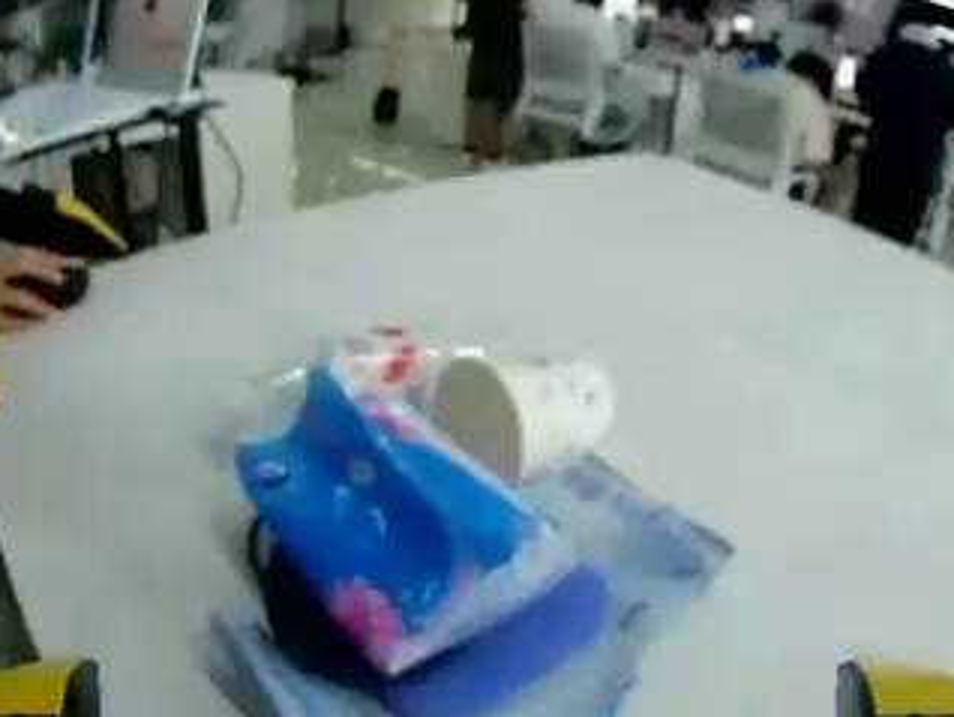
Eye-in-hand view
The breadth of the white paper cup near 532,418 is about 58 millimeters.
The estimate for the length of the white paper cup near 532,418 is 95 millimeters.
